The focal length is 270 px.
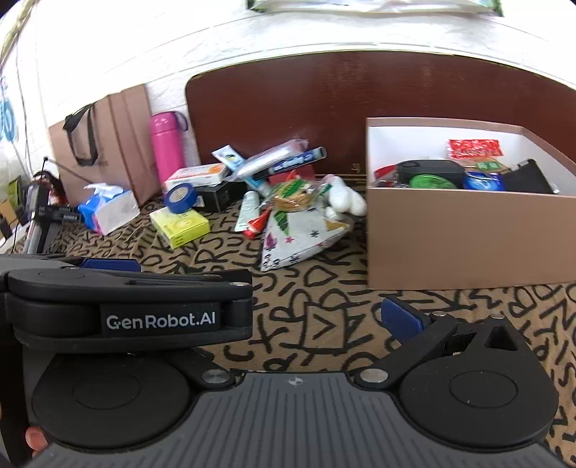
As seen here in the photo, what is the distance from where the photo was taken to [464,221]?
19.4 centimetres

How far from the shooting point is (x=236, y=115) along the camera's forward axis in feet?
1.521

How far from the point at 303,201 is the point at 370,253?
0.104m

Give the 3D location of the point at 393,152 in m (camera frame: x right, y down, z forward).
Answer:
(0.165, -0.138, 0.419)

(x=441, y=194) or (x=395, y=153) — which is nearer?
(x=441, y=194)

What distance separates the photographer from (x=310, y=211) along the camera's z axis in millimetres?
308

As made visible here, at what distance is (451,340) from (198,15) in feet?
1.969

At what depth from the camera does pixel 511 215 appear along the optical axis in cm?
17.6

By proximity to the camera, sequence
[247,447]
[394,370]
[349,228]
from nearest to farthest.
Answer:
1. [247,447]
2. [394,370]
3. [349,228]

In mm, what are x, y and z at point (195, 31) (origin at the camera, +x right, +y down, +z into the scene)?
(-197, -399, 390)

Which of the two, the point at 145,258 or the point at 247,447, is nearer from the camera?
the point at 247,447

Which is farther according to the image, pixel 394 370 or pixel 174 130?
pixel 174 130

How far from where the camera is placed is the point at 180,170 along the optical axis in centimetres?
48.5

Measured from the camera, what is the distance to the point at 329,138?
1.466ft

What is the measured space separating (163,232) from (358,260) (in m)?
0.281

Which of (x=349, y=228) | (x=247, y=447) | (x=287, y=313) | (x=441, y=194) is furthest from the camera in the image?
(x=349, y=228)

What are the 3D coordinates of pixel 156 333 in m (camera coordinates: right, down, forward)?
(-0.041, 0.029, 0.067)

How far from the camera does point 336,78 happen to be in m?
0.387

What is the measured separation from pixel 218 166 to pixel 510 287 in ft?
1.609

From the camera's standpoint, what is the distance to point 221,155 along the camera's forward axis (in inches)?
18.84

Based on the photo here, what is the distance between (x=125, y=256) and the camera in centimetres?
36.8

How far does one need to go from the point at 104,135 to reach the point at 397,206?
0.571 m

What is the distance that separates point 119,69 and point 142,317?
68.1cm
